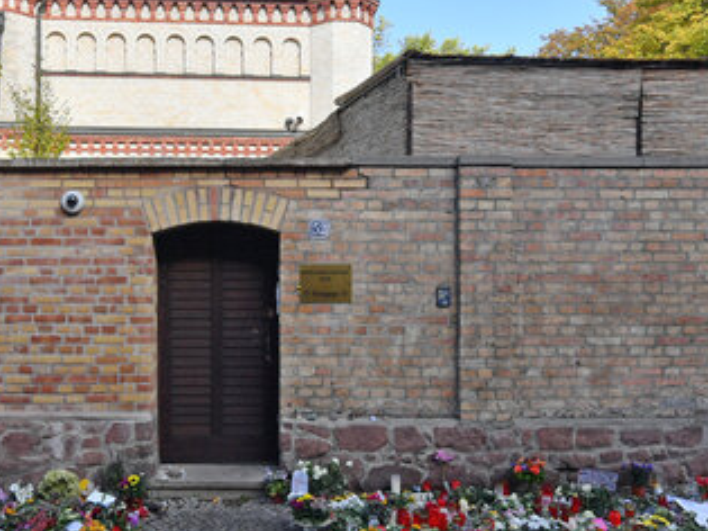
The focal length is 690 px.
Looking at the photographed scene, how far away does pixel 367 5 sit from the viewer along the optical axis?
75.9ft

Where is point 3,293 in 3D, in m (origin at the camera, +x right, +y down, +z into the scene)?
(-3.01, 0.24, 5.49)

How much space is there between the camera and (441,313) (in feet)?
20.5

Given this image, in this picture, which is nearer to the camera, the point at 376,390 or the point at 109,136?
the point at 376,390

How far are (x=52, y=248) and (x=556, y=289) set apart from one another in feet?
14.4

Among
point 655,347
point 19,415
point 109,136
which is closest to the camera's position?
point 19,415

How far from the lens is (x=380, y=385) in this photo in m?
6.15

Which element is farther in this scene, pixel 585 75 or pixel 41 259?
pixel 585 75

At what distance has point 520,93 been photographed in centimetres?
686

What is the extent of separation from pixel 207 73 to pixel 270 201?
17.2m

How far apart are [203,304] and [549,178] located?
324cm

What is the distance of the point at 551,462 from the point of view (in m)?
6.36

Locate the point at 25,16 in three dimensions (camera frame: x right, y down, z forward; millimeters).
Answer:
(-10094, -7716, 19845)

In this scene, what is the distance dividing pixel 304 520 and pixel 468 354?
78.2 inches

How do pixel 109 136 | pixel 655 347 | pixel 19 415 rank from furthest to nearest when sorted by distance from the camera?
pixel 109 136, pixel 655 347, pixel 19 415

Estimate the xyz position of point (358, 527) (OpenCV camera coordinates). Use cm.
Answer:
(1, 198, 530)

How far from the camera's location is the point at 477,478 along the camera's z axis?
20.5 feet

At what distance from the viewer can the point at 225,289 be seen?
20.8ft

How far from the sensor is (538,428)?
6333mm

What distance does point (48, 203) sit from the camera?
561 cm

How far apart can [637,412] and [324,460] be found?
107 inches

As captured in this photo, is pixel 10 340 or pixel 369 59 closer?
pixel 10 340

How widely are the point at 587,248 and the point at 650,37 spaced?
1609 cm
